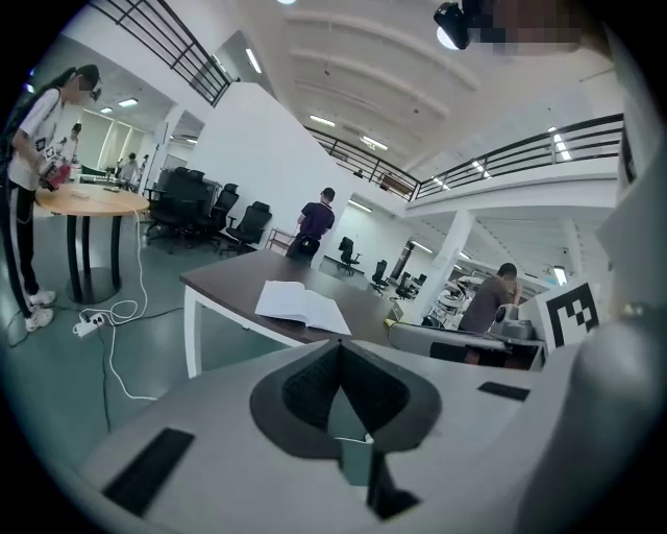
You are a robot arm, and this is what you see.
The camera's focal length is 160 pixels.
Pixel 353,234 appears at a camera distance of five hundred eighty-three centimetres.
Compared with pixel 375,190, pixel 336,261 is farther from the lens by one hundred forty-nine centimetres.
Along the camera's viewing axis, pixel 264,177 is two hundred eighty-one centimetres out.
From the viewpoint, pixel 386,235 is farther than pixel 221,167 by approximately three hundred thirty-two centimetres.
